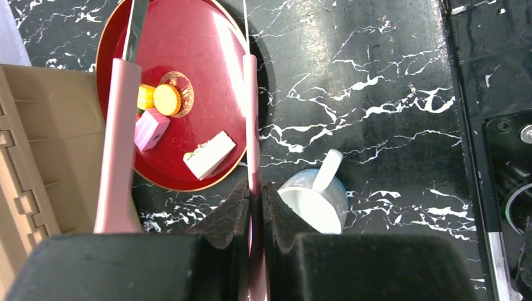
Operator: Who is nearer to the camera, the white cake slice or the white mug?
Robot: the white mug
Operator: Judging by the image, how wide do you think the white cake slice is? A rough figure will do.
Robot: 4 cm
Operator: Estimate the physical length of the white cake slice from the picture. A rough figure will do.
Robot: 7 cm
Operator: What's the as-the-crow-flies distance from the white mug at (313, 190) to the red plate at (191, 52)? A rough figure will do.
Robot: 27 cm
